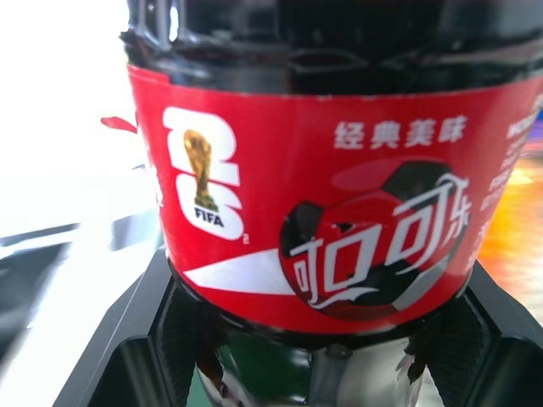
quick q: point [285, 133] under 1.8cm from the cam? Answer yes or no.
no

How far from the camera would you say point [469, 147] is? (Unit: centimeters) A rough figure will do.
Roughly 5cm from the viewpoint.

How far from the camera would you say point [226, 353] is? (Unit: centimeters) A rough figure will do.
6cm.

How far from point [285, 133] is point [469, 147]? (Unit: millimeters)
Looks like 26mm.

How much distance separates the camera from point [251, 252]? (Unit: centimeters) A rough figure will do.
5cm or so.

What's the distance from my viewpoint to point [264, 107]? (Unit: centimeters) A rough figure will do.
Looks like 4cm.

